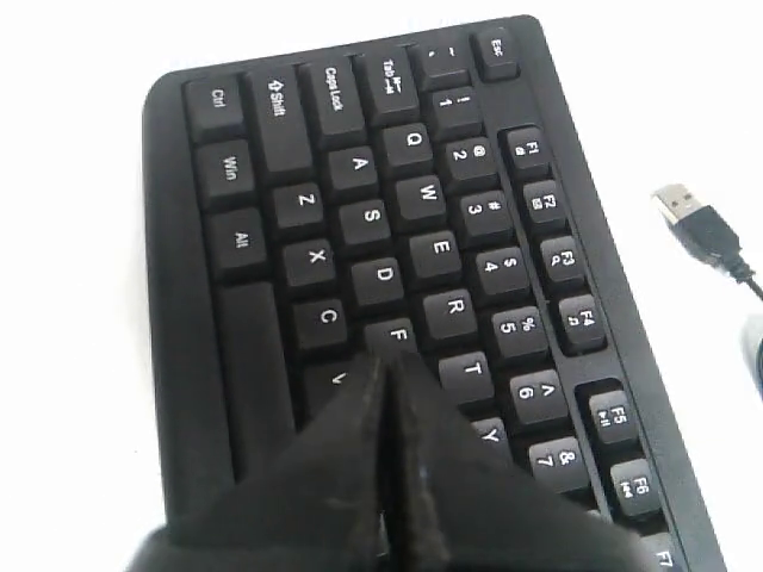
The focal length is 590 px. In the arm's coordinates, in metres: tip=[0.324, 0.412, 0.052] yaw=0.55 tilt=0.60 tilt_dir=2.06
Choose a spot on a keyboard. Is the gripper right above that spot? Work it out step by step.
Keyboard: at (385, 197)
Going straight down, the gripper lands at: (375, 421)
Offset right in the picture ≈ 0.002 m
Offset up in the picture ≈ 0.069 m
Picture right, in the arm's axes = (cos(yaw), sin(yaw)) = (cos(0.55), sin(0.55)) = (0.853, 0.523)
Picture up, in the arm's axes = (-sin(yaw), cos(yaw)) = (-0.523, 0.853)
Move = offset right × picture right + offset up × picture up = 0.002 × (0.853, 0.523) + 0.069 × (-0.523, 0.853) = (-0.034, 0.060) m
Target = tip + move = (0.324, 0.412) + (-0.034, 0.060) = (0.290, 0.472) m
Length of the move = √((-0.034)² + 0.060²) = 0.069 m
Lined up (within 0.02 m)? 0.069 ≥ 0.02, so no
